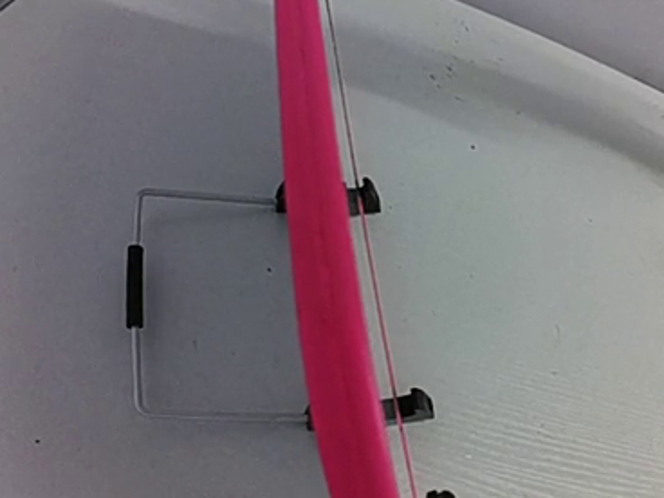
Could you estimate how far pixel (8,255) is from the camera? 371mm
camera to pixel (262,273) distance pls 401mm
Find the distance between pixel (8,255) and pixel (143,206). 101mm
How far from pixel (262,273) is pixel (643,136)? 424mm
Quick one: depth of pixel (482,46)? 602mm
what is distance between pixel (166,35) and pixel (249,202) 202mm
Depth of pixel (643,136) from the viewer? 570mm
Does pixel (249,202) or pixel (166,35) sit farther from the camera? pixel (166,35)
